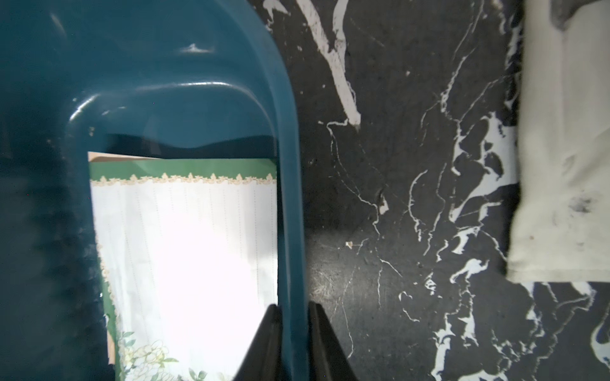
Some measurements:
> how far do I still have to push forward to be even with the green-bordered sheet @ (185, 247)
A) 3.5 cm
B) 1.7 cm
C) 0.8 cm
A
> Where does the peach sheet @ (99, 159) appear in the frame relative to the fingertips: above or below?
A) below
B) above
B
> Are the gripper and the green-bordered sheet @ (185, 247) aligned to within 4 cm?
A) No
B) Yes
A
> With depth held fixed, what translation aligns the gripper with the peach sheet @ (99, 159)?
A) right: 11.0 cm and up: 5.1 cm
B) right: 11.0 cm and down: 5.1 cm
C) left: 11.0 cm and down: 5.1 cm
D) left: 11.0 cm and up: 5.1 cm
D
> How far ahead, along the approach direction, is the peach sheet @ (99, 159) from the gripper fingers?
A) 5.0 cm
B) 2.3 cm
A
